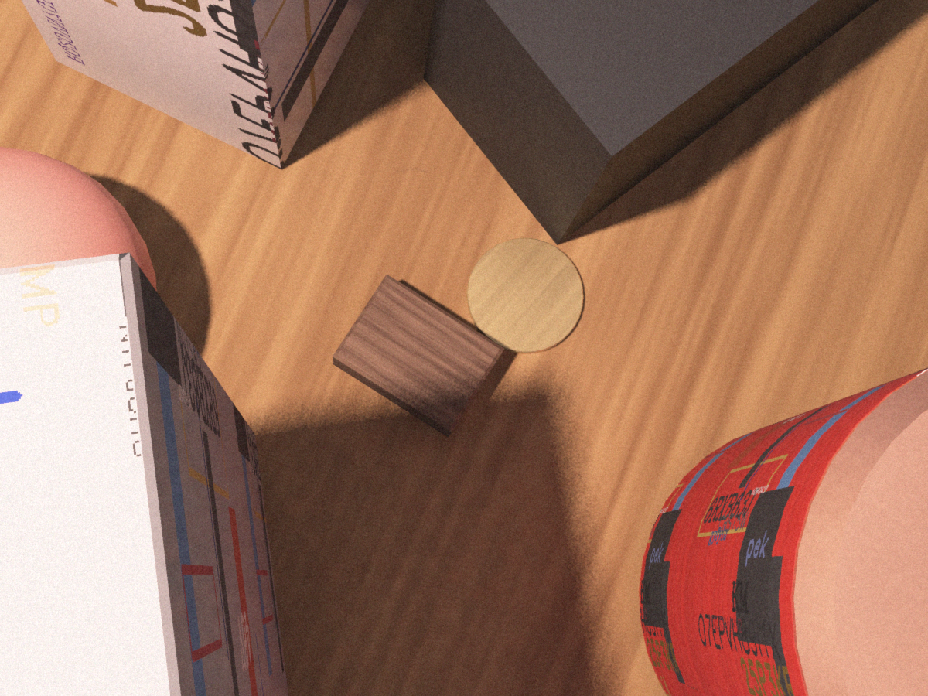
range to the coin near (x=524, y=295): 295 mm
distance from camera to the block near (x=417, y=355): 281 mm
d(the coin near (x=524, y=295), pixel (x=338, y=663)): 86 mm
